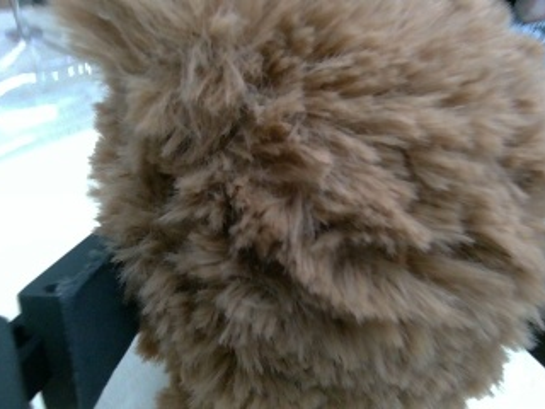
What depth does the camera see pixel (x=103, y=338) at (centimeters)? Roughly 7.3 cm.
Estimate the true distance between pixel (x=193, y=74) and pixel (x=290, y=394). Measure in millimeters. The distance is about 55 mm.
